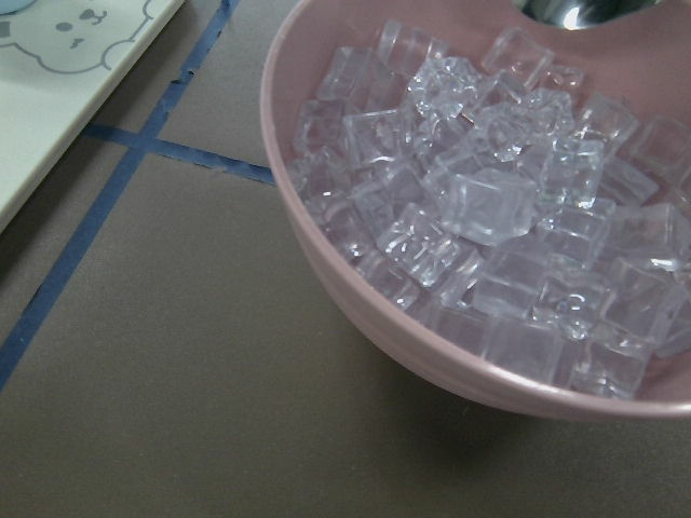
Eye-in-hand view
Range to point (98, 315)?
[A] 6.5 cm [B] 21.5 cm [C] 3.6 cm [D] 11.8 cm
[B]

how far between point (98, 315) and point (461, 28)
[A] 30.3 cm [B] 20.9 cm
[B]

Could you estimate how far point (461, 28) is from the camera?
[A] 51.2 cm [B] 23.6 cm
[B]

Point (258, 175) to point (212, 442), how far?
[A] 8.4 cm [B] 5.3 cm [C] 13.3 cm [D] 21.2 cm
[C]

